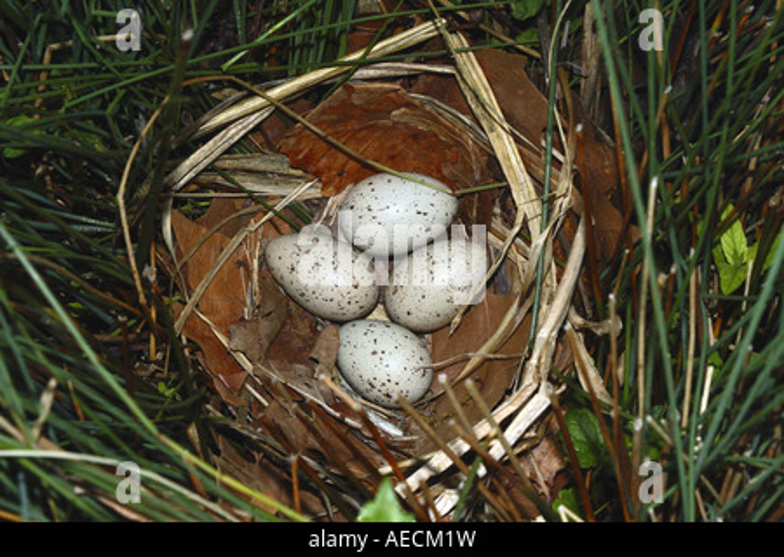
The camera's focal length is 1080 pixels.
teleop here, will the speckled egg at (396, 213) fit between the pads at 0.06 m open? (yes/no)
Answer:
yes
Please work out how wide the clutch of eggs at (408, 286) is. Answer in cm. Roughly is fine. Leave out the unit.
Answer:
8
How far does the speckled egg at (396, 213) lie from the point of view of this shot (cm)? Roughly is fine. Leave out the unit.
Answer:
41
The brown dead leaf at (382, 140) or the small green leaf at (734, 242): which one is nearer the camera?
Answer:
small green leaf
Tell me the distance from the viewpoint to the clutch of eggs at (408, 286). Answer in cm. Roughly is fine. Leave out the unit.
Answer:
41
